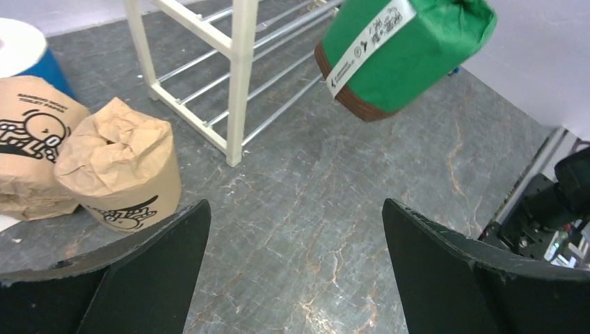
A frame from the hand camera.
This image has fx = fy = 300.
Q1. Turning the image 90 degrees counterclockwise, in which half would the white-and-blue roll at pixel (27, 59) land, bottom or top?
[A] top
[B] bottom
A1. [B] bottom

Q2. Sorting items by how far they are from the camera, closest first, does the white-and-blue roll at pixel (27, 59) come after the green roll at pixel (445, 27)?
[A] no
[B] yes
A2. [B] yes

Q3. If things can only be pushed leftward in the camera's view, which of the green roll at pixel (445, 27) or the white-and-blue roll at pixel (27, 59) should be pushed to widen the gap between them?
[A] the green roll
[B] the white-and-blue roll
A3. [B] the white-and-blue roll

